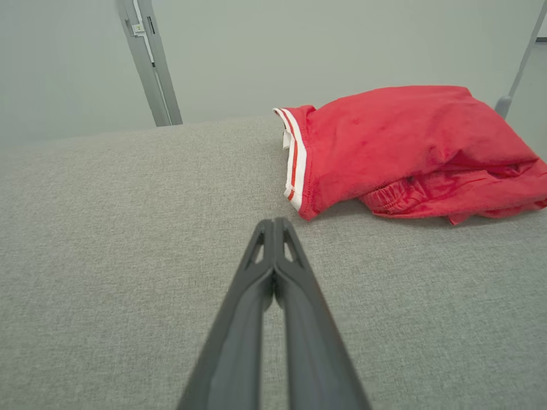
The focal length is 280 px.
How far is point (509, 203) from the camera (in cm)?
21.9
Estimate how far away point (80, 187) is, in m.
0.309
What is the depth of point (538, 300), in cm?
18.0
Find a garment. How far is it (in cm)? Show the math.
Location: (412, 148)
Edges: (287, 166), (529, 147)
Size in pixels = sqrt((529 - 287)^2 + (166 - 147)^2) = 243 px
Physical size ≈ 21.1 cm
Distance = focal length * physical size / size in pixels = 280 * 21.1 / 243 = 24.3 cm
